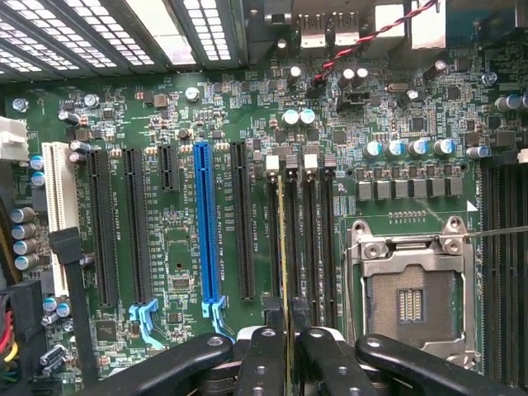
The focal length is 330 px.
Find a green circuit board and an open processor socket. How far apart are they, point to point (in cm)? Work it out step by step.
Green circuit board: pixel (177, 239), depth ~ 19.0 cm
Open processor socket: pixel (413, 301), depth ~ 18.9 cm
Offset across the image ~ 14.3 cm
Depth offset = 19.0 - 18.9 = 0.1 cm
Distance = sqrt(offset across the image**2 + depth offset**2) = sqrt(14.3**2 + 0.1**2) = 14.3 cm
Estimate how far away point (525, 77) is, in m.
0.184
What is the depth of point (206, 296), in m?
0.182
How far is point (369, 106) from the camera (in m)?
0.185
